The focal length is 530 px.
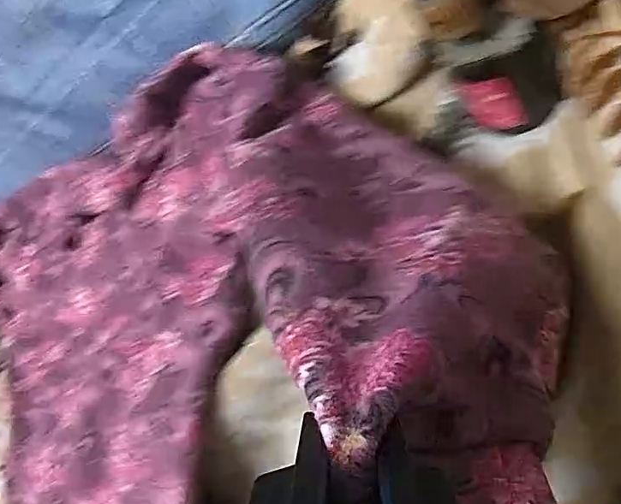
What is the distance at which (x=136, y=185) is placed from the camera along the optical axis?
47.8 cm

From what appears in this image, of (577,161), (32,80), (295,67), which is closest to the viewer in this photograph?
(577,161)

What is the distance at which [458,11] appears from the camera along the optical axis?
9.83 inches

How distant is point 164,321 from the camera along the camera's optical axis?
39.2 centimetres

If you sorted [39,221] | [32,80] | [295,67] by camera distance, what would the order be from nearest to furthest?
[295,67] → [32,80] → [39,221]

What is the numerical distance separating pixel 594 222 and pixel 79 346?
482 mm

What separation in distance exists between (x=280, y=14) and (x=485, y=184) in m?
0.21

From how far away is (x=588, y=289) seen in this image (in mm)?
210

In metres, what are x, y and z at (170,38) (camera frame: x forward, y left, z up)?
(0.413, 0.120, 0.182)

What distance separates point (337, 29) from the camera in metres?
0.35

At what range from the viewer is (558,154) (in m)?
0.24

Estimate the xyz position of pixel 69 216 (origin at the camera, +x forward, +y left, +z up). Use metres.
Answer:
(0.543, 0.267, 0.042)

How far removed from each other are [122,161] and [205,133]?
9.9 cm

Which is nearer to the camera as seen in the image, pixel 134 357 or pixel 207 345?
pixel 207 345

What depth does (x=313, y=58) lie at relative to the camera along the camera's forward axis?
375 mm

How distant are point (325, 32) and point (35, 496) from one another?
48.1cm

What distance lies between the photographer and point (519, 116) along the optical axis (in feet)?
0.89

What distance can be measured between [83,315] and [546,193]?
1.522ft

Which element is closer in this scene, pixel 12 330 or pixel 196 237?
pixel 196 237

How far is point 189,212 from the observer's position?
423 mm

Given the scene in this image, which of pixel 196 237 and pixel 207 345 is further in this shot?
pixel 196 237

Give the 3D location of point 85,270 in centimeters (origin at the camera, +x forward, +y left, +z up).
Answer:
(53.7, 24.5, -1.7)

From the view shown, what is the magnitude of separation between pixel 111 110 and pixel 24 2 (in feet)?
0.49
